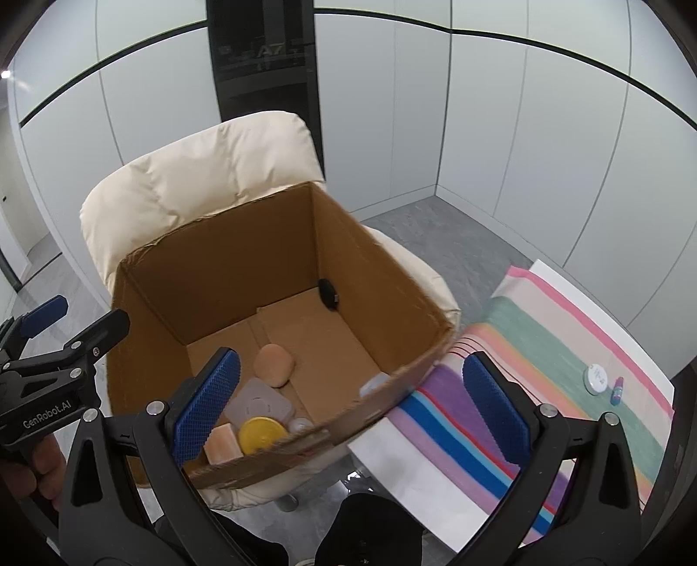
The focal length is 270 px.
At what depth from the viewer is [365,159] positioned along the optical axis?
1.161 m

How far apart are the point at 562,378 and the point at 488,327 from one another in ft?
0.542

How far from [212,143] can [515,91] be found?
1.204 metres

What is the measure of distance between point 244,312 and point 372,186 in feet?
3.381

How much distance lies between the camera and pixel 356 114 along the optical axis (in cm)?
98.2

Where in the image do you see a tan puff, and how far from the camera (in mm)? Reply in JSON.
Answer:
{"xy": [273, 364], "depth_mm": 372}

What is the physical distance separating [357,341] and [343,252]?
16.0 centimetres

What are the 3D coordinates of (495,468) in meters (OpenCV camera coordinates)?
(0.186, 0.247, 0.235)

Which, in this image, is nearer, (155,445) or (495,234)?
(155,445)

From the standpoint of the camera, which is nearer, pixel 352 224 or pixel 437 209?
pixel 352 224

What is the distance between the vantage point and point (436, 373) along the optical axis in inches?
13.44

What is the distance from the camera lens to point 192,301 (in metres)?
0.362

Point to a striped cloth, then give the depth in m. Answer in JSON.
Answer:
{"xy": [544, 340], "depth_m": 0.358}

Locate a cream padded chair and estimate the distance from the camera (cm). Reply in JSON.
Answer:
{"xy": [195, 169], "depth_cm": 42.8}

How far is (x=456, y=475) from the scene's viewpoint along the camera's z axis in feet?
0.783

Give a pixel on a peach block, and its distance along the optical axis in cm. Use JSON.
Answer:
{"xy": [222, 442], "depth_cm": 26.6}

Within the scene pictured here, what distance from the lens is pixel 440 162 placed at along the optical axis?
56.39 inches

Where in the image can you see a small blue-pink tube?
(618, 391)

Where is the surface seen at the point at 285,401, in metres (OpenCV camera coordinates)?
(-0.086, 0.174, 0.331)

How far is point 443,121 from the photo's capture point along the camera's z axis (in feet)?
4.066

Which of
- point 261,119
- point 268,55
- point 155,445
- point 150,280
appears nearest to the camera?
point 155,445

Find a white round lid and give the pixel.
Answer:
(597,379)

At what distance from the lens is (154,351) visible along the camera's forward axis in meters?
0.281
